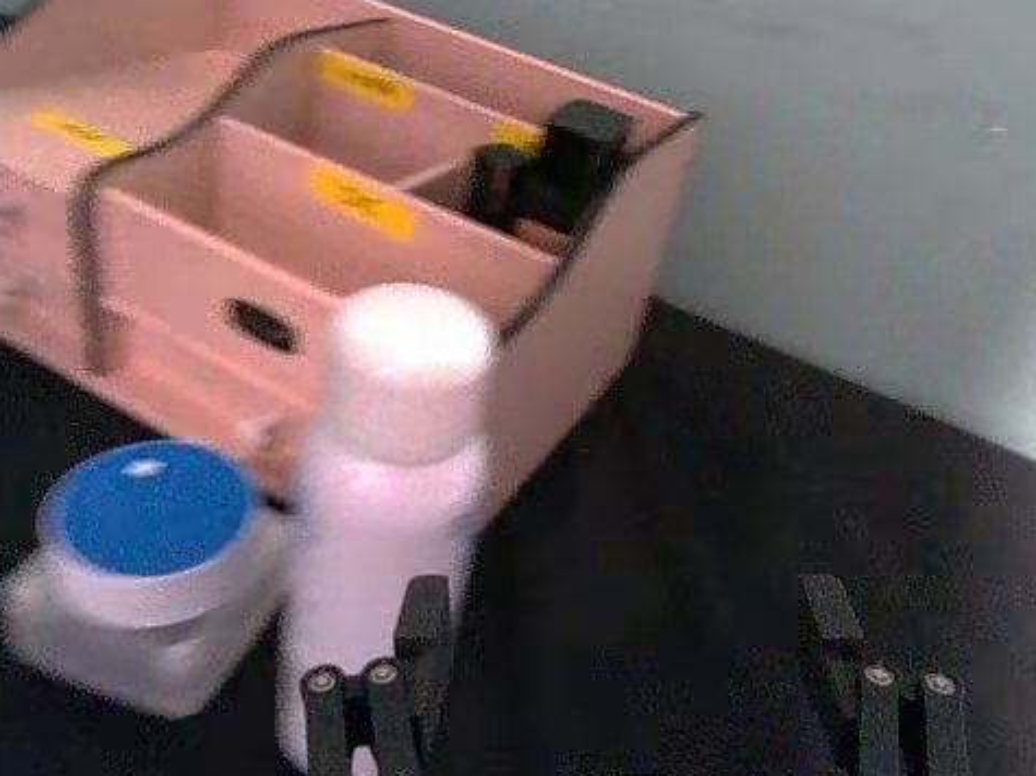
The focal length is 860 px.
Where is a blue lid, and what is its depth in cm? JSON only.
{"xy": [155, 506], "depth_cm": 24.1}
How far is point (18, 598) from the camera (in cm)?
23.4
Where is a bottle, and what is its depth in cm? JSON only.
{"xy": [393, 463], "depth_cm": 18.3}
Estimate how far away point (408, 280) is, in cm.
33.5
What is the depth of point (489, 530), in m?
0.336
